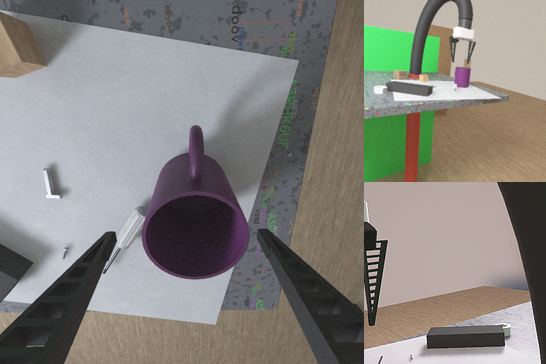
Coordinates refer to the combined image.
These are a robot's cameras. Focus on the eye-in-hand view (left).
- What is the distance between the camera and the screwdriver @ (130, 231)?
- 25.5 centimetres
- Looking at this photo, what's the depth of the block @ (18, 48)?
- 17.2 centimetres
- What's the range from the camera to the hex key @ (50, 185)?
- 24.7 centimetres
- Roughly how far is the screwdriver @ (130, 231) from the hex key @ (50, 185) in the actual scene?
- 10.6 centimetres
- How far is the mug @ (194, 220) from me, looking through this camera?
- 25.1 centimetres
